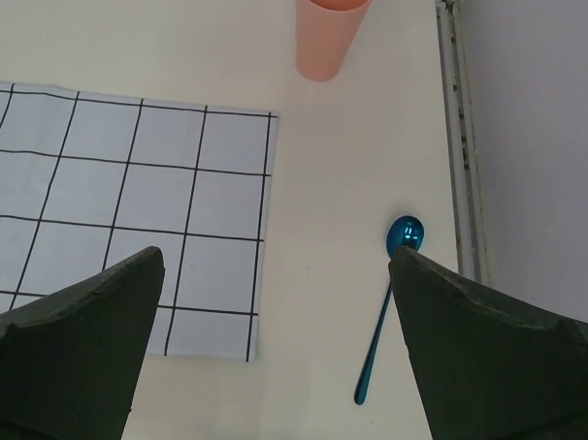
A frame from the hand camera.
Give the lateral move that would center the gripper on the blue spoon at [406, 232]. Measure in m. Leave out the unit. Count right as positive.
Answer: +0.143
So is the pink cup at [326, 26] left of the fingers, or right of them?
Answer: right
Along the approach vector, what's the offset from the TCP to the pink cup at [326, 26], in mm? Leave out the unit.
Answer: 339
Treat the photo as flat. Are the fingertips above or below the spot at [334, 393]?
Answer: above
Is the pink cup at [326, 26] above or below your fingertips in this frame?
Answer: above
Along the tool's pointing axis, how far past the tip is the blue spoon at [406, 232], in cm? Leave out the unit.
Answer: 16.3
